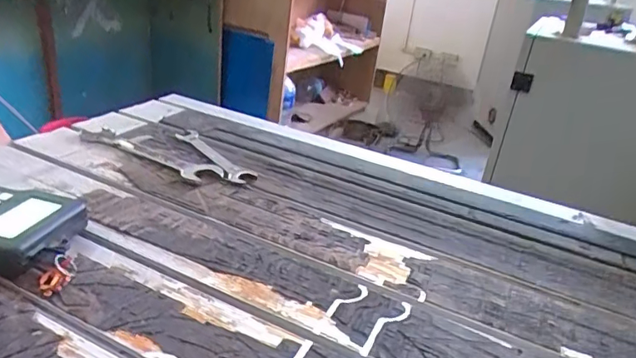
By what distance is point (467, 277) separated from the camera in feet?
1.813

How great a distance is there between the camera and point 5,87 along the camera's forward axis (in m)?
2.060

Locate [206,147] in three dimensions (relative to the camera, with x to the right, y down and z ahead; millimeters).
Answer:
(-175, -49, 779)

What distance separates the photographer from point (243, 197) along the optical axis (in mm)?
650

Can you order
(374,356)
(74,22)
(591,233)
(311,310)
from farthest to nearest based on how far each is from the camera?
(74,22) → (591,233) → (311,310) → (374,356)

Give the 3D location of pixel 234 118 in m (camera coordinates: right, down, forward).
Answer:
(-0.156, -0.113, 0.926)

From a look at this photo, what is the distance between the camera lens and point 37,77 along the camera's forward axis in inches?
83.22

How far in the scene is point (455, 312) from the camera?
49.3cm

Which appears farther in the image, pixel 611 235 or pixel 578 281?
pixel 611 235

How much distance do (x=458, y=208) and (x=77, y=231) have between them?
19.02 inches

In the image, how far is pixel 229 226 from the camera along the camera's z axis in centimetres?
58.6

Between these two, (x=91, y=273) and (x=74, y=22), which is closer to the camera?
(x=91, y=273)

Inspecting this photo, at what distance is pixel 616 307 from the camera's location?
531 millimetres

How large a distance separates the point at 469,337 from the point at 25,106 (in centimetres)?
218.4

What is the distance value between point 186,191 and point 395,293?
29.9 centimetres

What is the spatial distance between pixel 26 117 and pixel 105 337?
2022mm

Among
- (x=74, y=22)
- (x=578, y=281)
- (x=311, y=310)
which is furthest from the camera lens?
(x=74, y=22)

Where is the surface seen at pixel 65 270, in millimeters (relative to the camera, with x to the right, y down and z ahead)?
(-235, 86, 462)

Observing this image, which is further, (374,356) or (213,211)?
(213,211)

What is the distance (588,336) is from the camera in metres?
0.483

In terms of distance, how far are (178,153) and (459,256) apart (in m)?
0.434

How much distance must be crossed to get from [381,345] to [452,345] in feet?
0.214

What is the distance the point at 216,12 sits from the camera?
2.450 m
